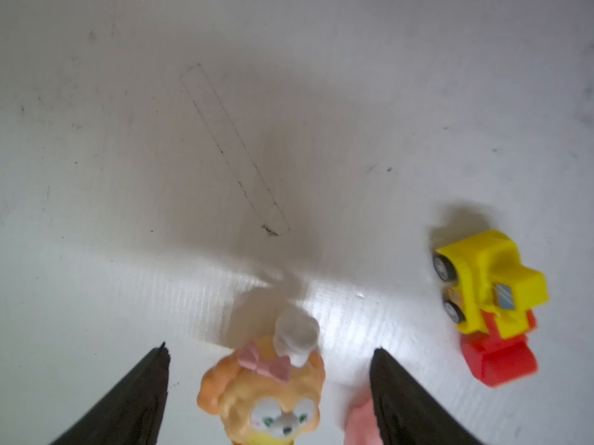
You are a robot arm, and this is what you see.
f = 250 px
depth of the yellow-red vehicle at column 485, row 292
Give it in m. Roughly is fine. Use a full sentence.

Along the camera's viewing axis, the yellow-red vehicle at column 485, row 292 is 0.11 m out.

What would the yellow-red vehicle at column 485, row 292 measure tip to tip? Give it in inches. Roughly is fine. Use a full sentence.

The longest side of the yellow-red vehicle at column 485, row 292 is approximately 3 in.

